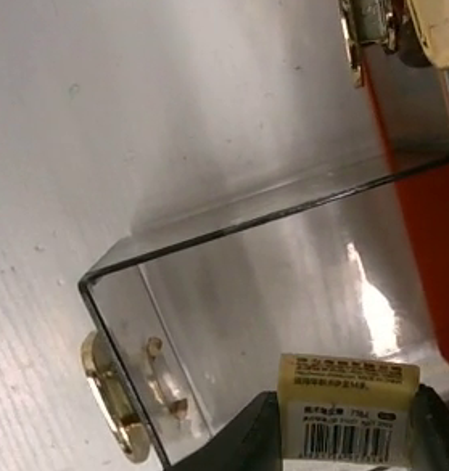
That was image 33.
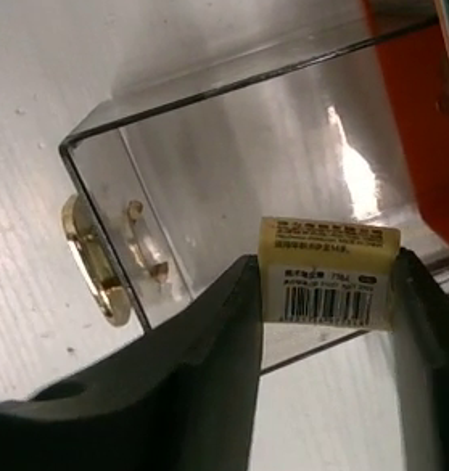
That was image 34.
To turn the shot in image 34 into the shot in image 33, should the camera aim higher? yes
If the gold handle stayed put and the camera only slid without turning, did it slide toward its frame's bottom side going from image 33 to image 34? yes
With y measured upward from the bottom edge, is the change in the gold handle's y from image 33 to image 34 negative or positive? positive
